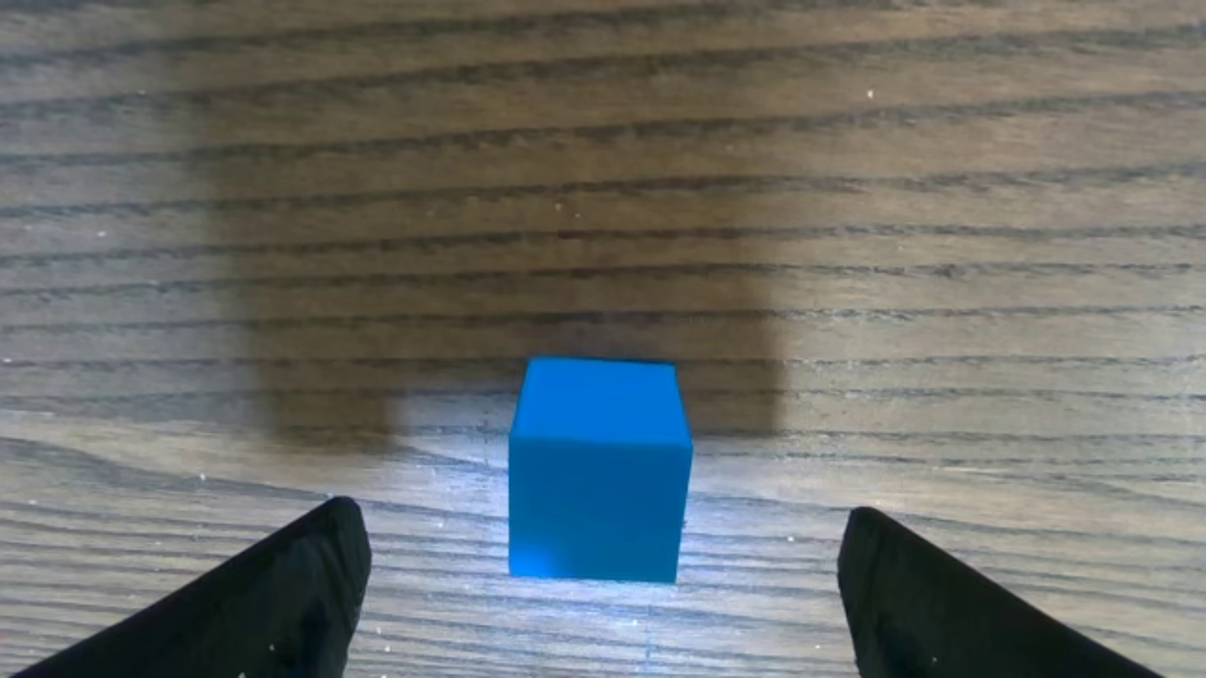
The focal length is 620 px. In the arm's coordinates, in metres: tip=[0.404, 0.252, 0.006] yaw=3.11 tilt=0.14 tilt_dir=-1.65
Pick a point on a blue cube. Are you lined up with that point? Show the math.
Blue cube: at (600, 473)
Where the gripper would land: (602, 534)
Error right in the picture ≈ -0.001 m
Error up in the picture ≈ 0.016 m
Picture right, in the arm's axes = (cos(yaw), sin(yaw)) = (cos(3.11), sin(3.11)) = (-1.000, 0.032)
Picture up, in the arm's axes = (-sin(yaw), cos(yaw)) = (-0.032, -1.000)
Move = error right × picture right + error up × picture up = -0.001 × (-1.000, 0.032) + 0.016 × (-0.032, -1.000) = (0.000, -0.016) m
Goal = tip + move = (0.404, 0.252) + (0.000, -0.016) = (0.404, 0.236) m
Distance to move = √(0.000² + (-0.016)²) = 0.016 m
Lined up (within 0.02 m)? 0.016 < 0.02, so yes
